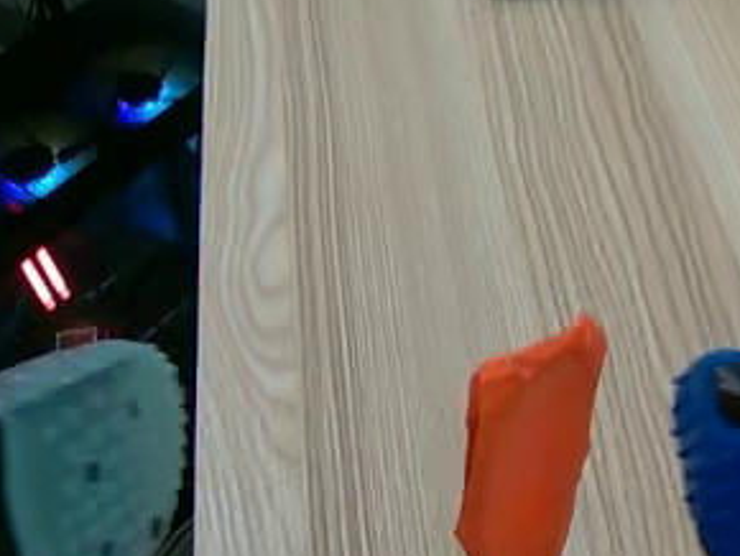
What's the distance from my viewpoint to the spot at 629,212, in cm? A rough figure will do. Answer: It's 39 cm away.
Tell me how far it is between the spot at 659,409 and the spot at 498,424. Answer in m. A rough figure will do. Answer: About 0.24 m.
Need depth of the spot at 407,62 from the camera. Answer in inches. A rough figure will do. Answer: It's about 18 in away.
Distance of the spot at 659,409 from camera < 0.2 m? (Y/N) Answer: N
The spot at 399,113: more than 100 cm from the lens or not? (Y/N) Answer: N
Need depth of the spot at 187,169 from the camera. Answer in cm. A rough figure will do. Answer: The depth is 109 cm.
